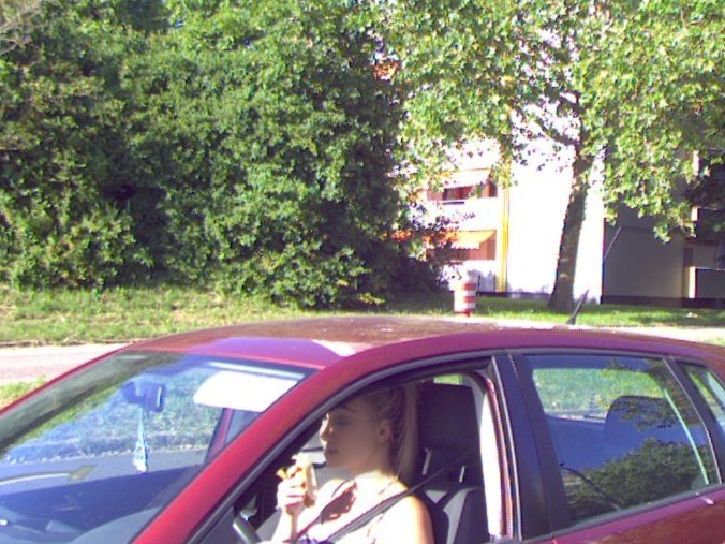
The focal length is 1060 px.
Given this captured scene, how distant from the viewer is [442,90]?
71.1ft

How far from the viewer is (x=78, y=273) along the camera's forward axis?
2029 cm

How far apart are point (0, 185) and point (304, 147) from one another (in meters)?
6.29

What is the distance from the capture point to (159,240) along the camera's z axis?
22.0m

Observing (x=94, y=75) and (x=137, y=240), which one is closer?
(x=94, y=75)

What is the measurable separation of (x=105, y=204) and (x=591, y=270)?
28249 millimetres

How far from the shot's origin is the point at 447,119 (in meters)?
21.5

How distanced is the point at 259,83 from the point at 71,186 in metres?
4.72

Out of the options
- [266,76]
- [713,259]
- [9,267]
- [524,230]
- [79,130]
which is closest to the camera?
[9,267]

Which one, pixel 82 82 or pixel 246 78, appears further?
pixel 246 78

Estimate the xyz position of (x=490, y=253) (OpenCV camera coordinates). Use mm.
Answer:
(6111, -828, 50897)

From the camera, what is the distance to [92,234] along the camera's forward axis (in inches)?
814

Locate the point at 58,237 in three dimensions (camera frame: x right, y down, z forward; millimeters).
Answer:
(-5750, -626, 20215)

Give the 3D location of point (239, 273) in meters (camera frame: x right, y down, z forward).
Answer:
(-2.53, 0.02, 21.88)

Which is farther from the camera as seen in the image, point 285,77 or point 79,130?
point 285,77

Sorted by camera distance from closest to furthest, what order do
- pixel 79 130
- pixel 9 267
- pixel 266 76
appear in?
pixel 9 267
pixel 79 130
pixel 266 76

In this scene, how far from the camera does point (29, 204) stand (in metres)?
20.5

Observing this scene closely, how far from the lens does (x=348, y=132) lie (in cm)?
2336

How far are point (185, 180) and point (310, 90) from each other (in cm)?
336

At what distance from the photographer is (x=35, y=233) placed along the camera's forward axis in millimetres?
20323

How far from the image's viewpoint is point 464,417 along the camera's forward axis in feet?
13.4

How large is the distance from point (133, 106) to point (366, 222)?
218 inches

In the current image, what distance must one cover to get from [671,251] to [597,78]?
2889 centimetres
